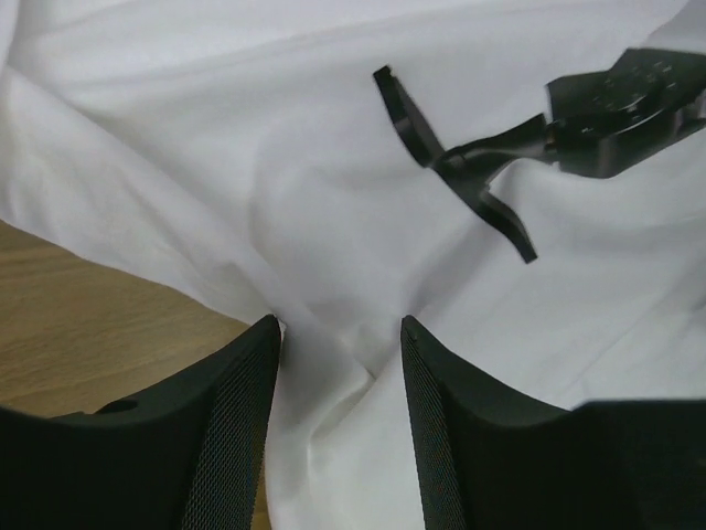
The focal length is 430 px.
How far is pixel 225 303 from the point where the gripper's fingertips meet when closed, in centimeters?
5.5

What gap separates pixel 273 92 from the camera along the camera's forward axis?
158 millimetres

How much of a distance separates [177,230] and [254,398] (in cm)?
8.4

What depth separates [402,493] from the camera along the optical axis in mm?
211

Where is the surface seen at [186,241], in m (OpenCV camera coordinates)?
(-0.065, -0.011, 0.165)

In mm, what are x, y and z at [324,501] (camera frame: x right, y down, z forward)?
(-15, 111, 206)

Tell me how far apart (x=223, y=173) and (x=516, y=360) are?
0.152 meters

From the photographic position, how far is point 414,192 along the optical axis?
0.584 ft

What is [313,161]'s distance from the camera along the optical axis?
0.167 metres

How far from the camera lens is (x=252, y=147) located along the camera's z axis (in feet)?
0.535

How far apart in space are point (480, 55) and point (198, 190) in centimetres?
12.0

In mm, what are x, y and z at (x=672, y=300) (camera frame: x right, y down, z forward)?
(154, 15, 207)

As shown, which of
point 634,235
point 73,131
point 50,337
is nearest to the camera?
point 73,131

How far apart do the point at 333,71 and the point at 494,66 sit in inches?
2.49

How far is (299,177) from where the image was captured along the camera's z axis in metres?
0.167

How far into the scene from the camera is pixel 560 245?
19.1cm

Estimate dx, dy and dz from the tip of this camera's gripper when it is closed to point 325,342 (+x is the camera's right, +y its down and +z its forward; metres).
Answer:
(-0.006, 0.012, 0.036)

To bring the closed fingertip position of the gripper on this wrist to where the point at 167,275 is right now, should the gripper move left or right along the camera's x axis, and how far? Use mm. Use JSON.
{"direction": "left", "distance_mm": 69}

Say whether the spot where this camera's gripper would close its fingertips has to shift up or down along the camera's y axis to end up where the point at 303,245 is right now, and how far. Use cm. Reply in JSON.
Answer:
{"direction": "up", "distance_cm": 2.9}

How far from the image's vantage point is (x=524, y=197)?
18.3cm

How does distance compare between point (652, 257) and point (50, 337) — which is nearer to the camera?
point (50, 337)

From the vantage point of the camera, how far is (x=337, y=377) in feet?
0.615

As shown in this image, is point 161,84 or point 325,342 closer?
point 161,84

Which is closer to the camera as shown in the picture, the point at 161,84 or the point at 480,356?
the point at 161,84

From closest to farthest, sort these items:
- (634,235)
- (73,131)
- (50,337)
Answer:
(73,131) < (50,337) < (634,235)

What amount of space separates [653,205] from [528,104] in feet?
0.253

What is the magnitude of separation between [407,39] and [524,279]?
0.111 m
